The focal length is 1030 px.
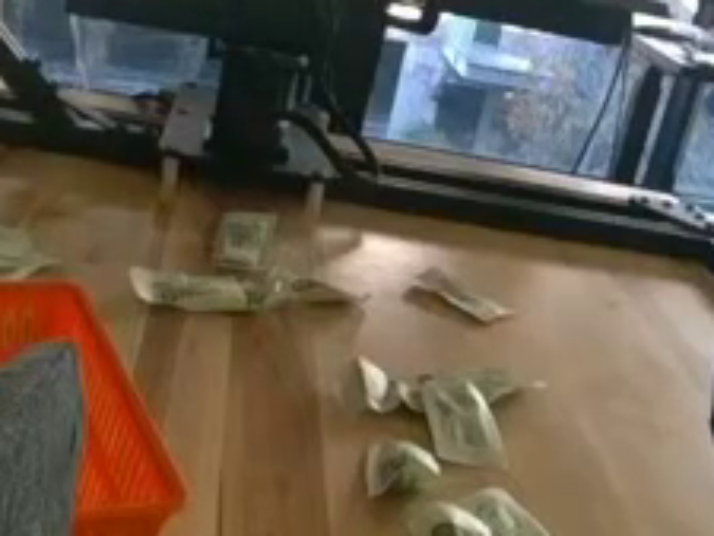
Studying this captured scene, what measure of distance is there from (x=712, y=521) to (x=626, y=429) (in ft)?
0.23

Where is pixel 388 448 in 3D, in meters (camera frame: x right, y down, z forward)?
(0.013, 0.078, 0.457)

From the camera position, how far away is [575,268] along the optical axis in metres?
0.74

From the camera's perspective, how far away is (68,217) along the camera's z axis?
24.44 inches

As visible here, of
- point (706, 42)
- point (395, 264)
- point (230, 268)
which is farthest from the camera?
point (706, 42)

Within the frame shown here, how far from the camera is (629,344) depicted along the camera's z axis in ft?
2.06

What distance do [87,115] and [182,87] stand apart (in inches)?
3.25

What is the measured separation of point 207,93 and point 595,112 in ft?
7.05

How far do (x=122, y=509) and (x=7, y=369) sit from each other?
208 mm

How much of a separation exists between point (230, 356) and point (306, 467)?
0.09 m

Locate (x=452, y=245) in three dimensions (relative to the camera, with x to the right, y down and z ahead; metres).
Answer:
(0.065, -0.016, 0.724)

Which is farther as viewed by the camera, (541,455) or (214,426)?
(541,455)

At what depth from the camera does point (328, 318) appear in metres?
0.57

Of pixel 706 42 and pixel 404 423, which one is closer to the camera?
pixel 404 423

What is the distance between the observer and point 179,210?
2.214ft

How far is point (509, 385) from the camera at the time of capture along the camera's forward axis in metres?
0.54

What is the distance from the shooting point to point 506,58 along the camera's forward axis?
2728 millimetres

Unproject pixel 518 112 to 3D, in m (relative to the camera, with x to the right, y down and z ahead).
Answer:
(0.431, -0.419, 2.776)

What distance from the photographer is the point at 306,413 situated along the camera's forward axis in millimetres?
474

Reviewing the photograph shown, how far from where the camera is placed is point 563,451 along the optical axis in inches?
19.54

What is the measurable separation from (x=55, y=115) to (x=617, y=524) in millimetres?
471

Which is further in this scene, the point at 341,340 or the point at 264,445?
the point at 341,340

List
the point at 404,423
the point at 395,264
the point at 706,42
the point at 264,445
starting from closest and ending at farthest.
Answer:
the point at 264,445 < the point at 404,423 < the point at 395,264 < the point at 706,42
